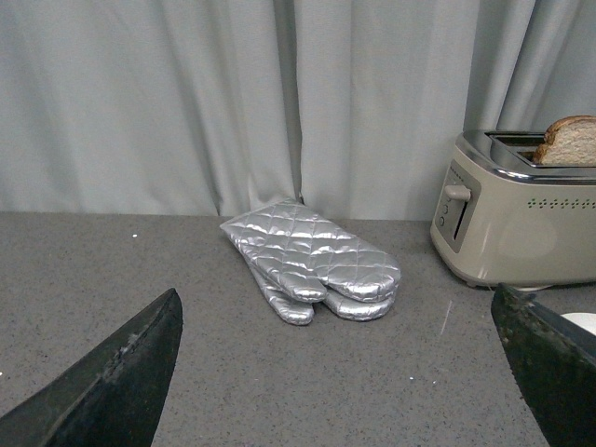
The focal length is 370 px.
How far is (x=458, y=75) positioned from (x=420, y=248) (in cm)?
26.9

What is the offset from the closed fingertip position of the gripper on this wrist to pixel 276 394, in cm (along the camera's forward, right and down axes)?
(28.3, -3.3, 15.4)

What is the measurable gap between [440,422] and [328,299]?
188 mm

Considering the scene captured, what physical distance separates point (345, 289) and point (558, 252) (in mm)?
286

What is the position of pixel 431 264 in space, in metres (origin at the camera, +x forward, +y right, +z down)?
(0.582, 0.210, 0.057)

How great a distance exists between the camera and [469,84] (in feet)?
1.863

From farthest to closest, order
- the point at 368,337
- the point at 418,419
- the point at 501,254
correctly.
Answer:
the point at 501,254, the point at 368,337, the point at 418,419

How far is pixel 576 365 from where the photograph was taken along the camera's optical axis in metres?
0.072

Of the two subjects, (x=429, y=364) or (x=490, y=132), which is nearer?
(x=429, y=364)

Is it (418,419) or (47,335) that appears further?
(47,335)

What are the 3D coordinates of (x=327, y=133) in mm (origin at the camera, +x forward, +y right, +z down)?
(577, 46, -148)

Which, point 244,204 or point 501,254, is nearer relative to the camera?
point 501,254

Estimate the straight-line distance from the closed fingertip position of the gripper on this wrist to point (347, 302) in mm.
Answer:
387

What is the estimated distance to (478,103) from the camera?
584mm

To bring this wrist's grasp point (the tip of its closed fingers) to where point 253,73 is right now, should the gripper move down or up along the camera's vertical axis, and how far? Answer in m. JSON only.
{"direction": "up", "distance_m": 0.242}

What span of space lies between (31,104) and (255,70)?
0.363 metres

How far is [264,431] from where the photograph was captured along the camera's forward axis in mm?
351

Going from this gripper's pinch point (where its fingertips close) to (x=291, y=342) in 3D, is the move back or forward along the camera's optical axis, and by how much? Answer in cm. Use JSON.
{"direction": "forward", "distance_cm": 34.4}

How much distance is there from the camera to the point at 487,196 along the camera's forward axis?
459 millimetres

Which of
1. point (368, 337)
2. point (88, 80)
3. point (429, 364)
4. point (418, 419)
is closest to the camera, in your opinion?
point (418, 419)

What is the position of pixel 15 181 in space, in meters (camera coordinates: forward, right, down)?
(0.649, -0.498, -0.084)

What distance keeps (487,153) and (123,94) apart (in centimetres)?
53.3

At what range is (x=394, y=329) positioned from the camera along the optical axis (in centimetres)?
46.8

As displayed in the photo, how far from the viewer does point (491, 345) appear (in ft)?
1.468

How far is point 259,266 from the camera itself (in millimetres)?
514

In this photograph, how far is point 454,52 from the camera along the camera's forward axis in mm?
523

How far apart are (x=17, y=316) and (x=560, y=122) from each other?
742 mm
